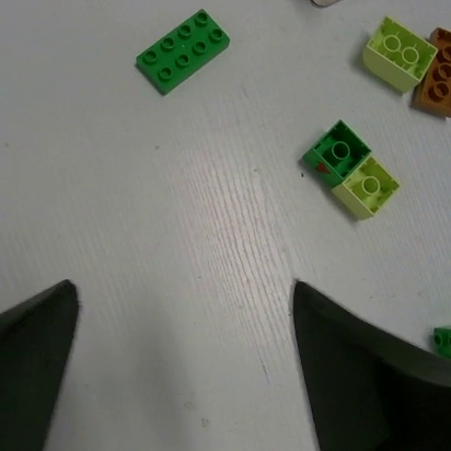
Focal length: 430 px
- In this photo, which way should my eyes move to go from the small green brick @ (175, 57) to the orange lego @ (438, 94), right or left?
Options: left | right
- right
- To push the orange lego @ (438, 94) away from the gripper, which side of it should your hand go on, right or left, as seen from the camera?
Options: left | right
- left
